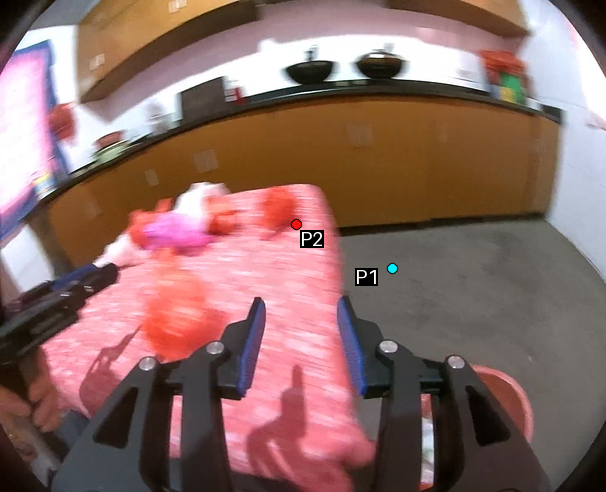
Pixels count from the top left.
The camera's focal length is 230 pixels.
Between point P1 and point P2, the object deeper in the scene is point P1.
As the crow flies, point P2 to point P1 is 75.8 cm.
